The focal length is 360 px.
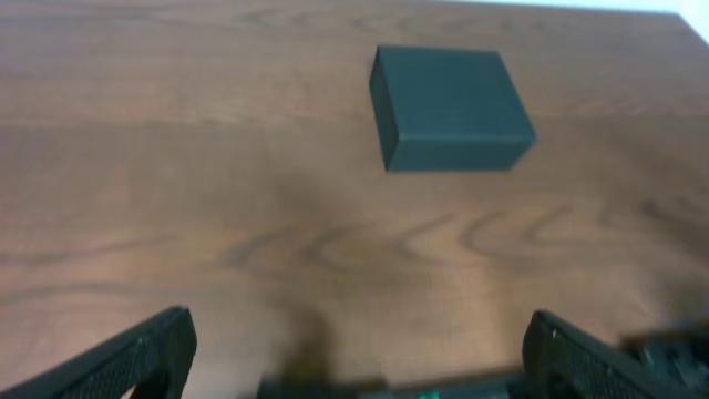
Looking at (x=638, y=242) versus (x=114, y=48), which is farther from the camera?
(x=114, y=48)

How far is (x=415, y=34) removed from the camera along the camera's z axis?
2.327ft

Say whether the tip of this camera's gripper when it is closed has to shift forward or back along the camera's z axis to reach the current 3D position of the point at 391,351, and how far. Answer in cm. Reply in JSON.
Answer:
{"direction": "forward", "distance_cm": 31.1}

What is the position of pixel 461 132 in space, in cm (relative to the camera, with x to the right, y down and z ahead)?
(13.8, -9.0, 47.9)

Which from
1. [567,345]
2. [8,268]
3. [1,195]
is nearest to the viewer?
[567,345]

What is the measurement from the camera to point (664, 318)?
1.549ft

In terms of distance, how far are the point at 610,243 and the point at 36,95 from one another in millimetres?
862

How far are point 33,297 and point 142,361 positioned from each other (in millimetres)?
439

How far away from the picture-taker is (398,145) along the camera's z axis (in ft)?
1.557

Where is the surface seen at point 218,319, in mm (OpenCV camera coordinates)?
(-154, 133, 398)

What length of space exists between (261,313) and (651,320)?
500mm

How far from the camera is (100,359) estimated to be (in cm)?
6.4

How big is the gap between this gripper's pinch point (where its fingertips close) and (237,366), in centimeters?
33.9

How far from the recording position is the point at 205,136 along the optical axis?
1.699 ft

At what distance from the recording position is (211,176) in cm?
48.6

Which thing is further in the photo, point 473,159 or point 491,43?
point 491,43

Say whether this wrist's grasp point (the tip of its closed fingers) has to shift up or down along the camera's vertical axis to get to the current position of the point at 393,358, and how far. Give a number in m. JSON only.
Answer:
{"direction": "down", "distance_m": 0.144}

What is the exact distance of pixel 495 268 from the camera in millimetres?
476

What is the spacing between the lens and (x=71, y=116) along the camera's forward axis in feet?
1.654

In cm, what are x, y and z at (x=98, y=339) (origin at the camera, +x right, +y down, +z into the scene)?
(-27.1, 14.6, 37.1)

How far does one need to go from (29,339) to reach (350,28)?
659 millimetres

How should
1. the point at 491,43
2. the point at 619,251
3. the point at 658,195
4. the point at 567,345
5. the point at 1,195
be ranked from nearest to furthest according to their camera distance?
the point at 567,345 < the point at 1,195 < the point at 619,251 < the point at 658,195 < the point at 491,43

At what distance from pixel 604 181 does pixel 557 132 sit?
0.362 ft

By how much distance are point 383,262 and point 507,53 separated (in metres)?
0.529

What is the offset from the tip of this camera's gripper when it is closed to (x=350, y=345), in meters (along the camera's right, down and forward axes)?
(-0.007, 0.129, 0.308)

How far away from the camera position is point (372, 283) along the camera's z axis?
17.44 inches

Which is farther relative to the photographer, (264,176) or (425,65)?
(425,65)
